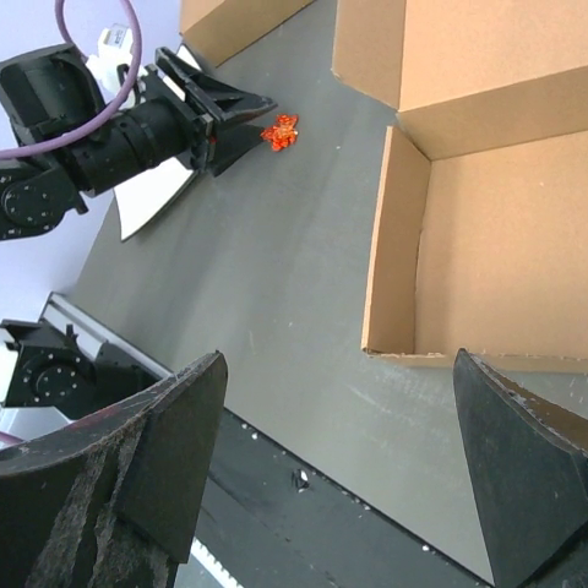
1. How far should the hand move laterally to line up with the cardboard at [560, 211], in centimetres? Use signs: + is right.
16
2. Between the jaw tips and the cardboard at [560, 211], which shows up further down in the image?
the jaw tips
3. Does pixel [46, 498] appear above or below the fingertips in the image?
below
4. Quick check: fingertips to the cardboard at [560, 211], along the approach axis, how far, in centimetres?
19
